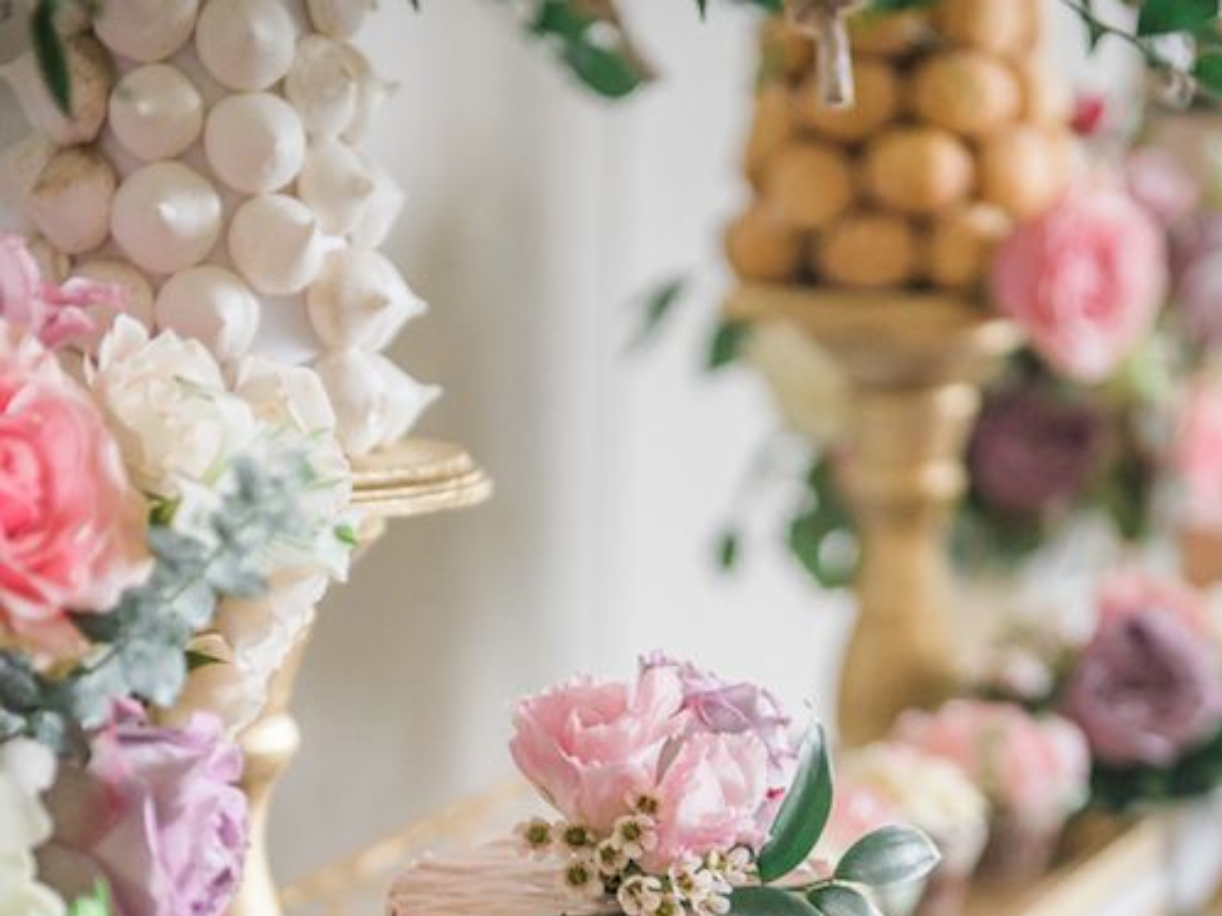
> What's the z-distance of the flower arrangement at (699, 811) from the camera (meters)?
Roughly 1.32 meters.
